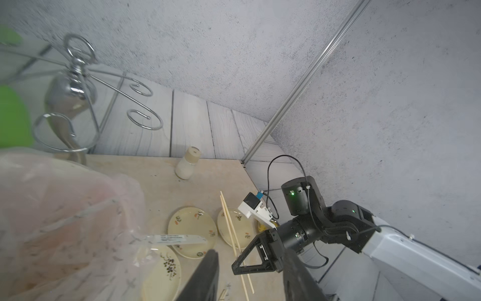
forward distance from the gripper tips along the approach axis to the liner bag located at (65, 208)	89 millimeters.
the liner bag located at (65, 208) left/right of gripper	Left.
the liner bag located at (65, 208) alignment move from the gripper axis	211 millimeters to the left; 48 millimeters down.
